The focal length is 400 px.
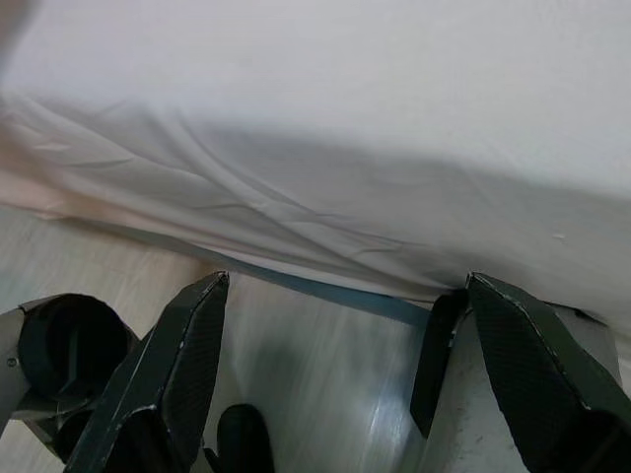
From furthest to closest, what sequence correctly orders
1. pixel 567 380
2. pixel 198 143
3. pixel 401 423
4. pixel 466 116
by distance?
pixel 401 423
pixel 198 143
pixel 466 116
pixel 567 380

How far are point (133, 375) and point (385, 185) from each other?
0.496ft

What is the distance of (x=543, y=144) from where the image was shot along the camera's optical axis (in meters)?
0.150

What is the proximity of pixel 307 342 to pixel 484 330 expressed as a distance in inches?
19.28

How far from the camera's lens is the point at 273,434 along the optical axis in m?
0.556

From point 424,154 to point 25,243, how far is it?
893 millimetres

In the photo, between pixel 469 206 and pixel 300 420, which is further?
pixel 300 420

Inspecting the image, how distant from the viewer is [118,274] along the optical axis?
2.187 ft

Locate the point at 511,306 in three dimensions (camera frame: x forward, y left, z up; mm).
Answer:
(88, -43, -16)

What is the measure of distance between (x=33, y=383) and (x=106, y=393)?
27.8cm

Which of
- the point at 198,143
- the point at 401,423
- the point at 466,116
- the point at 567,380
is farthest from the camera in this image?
the point at 401,423

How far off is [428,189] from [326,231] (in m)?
0.106

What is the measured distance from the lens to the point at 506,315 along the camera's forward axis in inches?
3.54

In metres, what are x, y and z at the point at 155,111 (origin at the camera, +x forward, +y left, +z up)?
(0.216, 0.086, 0.065)

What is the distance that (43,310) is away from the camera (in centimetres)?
29.7

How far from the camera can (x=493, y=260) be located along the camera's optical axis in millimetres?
226

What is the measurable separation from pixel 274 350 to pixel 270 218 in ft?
1.133

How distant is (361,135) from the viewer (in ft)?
0.574

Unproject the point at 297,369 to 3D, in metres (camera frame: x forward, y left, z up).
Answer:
(0.565, 0.024, -0.192)

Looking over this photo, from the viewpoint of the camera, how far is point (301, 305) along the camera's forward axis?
58.5cm

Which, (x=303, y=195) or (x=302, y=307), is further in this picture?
(x=302, y=307)

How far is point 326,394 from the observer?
1.800ft
